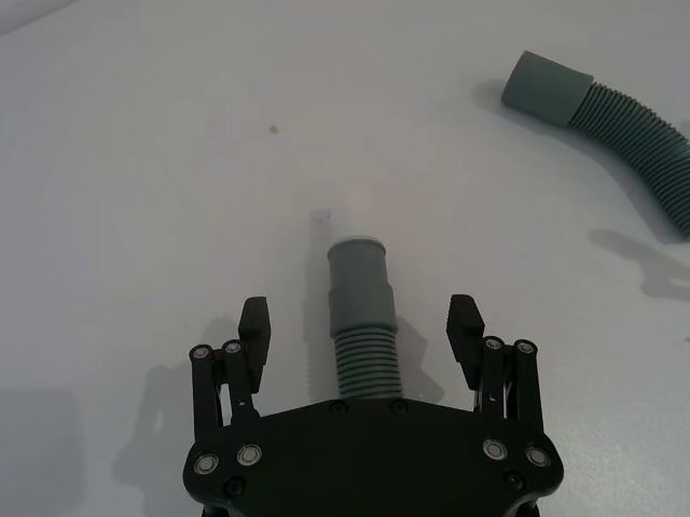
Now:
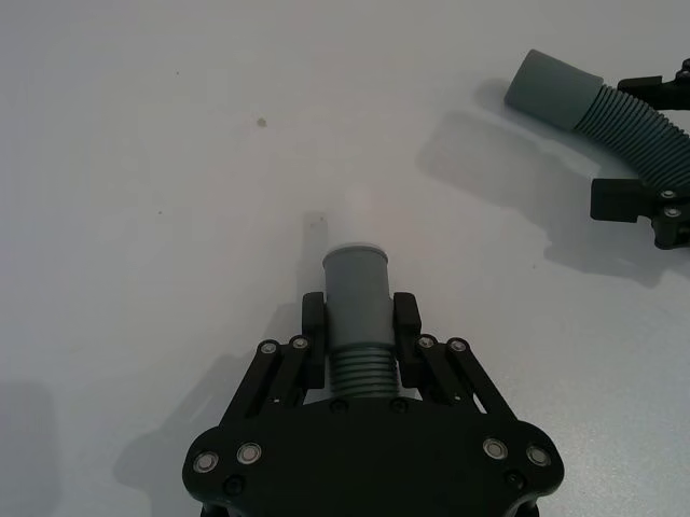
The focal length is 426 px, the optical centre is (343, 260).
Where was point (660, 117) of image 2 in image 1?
[648, 112]
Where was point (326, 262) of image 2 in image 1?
[329, 255]
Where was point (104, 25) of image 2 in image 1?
[127, 44]
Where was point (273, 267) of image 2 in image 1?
[282, 262]
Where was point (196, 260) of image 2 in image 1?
[213, 257]
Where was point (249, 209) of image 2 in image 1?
[260, 210]
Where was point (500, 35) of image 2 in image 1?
[499, 36]
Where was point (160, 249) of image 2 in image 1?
[180, 247]
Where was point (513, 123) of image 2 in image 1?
[510, 122]
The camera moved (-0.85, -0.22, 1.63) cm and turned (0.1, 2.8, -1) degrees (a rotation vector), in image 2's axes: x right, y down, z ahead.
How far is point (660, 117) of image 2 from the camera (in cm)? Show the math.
Same point in image 1: (648, 112)
Lens distortion: small
Corrected for the turn = (648, 112) rotated by (-0.1, -2.8, 1) degrees = (620, 123)
Disparity in x = 620 - 660 = -40 px
Pixels from centre = 620 - 343 = 277 px
Depth = (focal length * move right - pixels from centre * move ahead) / disparity = (426 * (-0.85) - 277 * 1.63) / (-40) = (-362.1 - 451.51) / (-40) = -813.61 / (-40) = 20.3 cm
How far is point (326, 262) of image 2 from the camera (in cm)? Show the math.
Same point in image 1: (329, 255)
Lens distortion: small
Corrected for the turn = (329, 255) rotated by (-0.1, -2.8, 1) degrees = (308, 255)
Disparity in x = 308 - 326 = -18 px
Pixels from centre = 308 - 343 = -35 px
Depth = (focal length * move right - pixels from centre * move ahead) / disparity = (426 * (-0.85) - (-35) * 1.63) / (-18) = (-362.1 - (-57.05)) / (-18) = -305.05 / (-18) = 16.9 cm
